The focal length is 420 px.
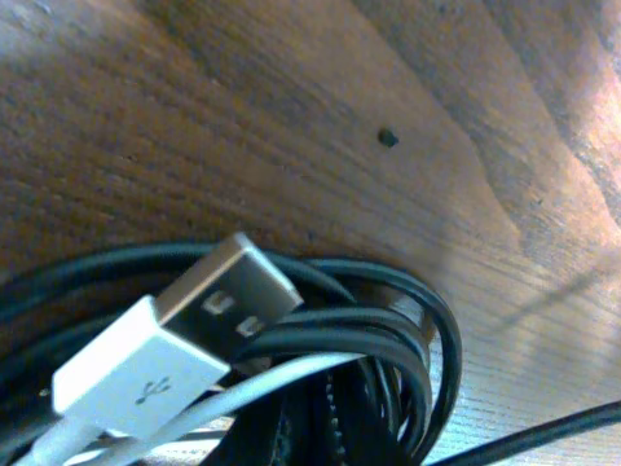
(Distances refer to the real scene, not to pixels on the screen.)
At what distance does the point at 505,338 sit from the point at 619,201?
46 millimetres

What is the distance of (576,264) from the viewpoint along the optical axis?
4.47 inches

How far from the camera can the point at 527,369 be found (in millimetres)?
135

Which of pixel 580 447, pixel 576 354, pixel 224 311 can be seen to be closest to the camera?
pixel 224 311

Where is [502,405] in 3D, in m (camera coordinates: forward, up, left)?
(0.143, -0.059, -0.065)

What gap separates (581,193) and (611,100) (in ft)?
0.072

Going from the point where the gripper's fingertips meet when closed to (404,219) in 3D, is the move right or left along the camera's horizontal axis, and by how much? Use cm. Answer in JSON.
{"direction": "right", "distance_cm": 2.1}

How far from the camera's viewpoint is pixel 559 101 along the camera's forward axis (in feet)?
0.269

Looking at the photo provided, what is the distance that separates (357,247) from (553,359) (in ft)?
0.318

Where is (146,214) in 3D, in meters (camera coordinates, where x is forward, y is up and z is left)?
(0.065, 0.003, 0.026)

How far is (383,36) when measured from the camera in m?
0.063

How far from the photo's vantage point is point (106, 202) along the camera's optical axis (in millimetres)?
62

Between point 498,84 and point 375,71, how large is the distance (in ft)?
0.083

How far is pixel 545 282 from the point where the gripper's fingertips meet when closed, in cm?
7.0

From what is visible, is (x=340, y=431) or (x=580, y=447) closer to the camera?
(x=340, y=431)

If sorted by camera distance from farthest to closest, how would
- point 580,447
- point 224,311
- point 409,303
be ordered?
point 580,447 > point 409,303 > point 224,311

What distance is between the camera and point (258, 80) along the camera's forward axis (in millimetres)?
61

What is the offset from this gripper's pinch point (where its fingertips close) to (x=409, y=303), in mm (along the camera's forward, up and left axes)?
(2, 18, -25)

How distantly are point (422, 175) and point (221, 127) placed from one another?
0.039m

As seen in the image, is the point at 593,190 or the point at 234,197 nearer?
the point at 234,197

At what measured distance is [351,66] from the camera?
0.211ft

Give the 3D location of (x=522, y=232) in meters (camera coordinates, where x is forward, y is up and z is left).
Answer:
(0.099, 0.000, -0.049)

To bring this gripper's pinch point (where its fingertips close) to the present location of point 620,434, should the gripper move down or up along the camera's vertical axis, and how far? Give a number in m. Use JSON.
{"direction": "down", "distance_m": 0.063}

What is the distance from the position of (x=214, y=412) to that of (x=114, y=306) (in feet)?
0.080

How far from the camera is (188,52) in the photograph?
5.6 centimetres

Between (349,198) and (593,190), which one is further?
(593,190)

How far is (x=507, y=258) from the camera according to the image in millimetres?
102
